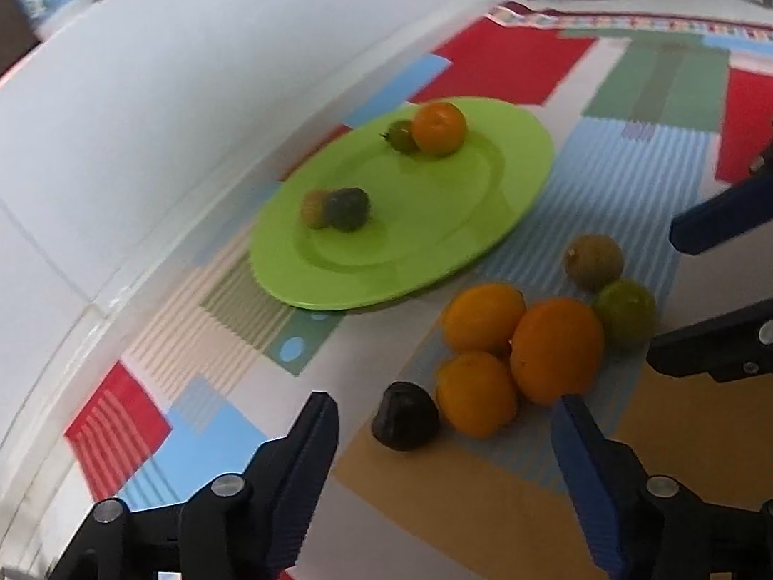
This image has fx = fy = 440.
To bring the camera into contact with one of the small orange fruit seen at column 439, row 128 or the dark wrinkled fruit seen at column 407, row 421, which needs more travel?
Answer: the small orange fruit
Is the sign of range_to(the dark wrinkled fruit seen at column 407, row 421) minus range_to(the small orange fruit seen at column 439, row 128) negative or positive?
Answer: negative
